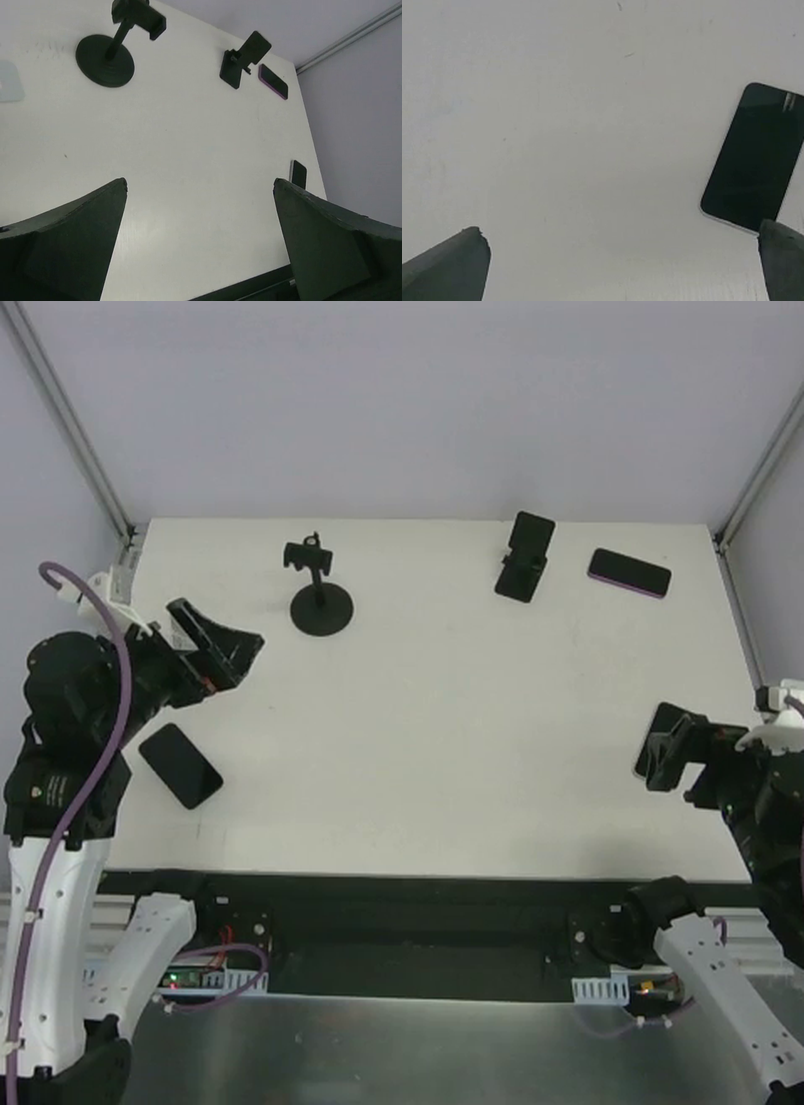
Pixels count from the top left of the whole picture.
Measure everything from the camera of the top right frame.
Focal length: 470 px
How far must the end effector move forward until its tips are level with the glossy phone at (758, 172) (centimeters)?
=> About 20.1 centimeters.
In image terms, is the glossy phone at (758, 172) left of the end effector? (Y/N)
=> N.
